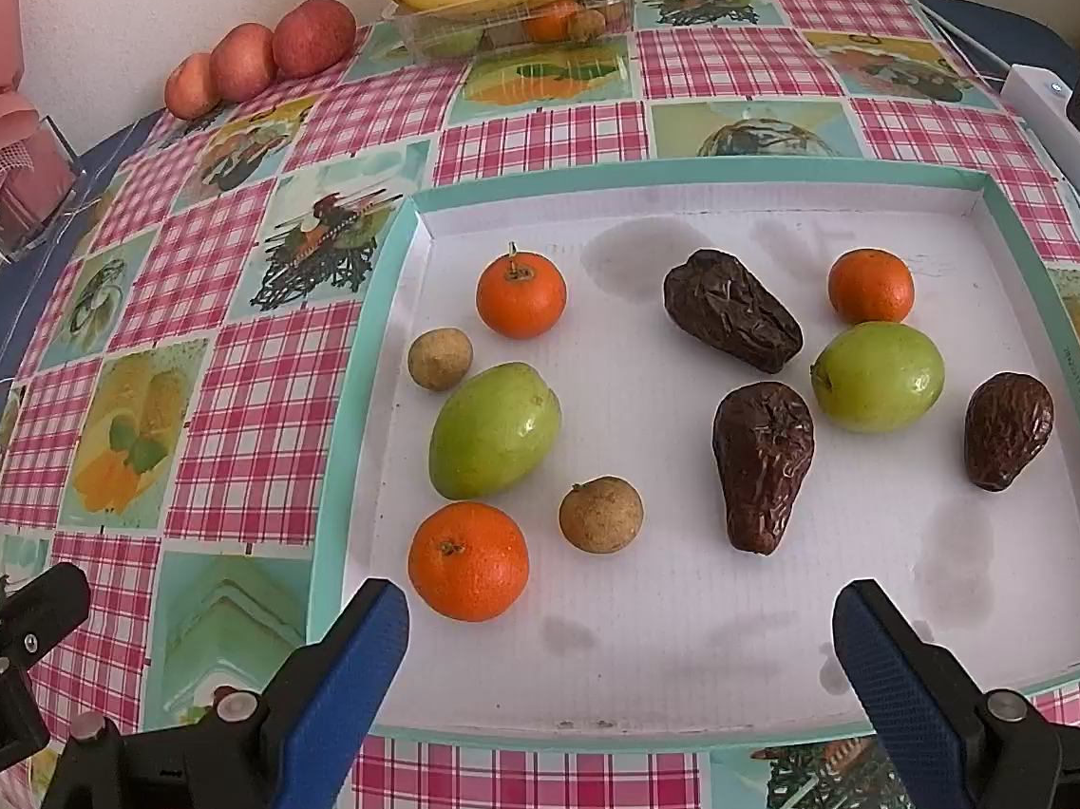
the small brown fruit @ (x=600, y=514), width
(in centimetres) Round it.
3

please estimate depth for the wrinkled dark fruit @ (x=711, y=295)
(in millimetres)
204

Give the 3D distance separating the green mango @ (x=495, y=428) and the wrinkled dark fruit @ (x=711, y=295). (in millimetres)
89

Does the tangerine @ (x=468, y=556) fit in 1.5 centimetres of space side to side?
No

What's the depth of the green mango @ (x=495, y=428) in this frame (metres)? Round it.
0.19

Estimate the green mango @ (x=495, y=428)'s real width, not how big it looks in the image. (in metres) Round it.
0.05

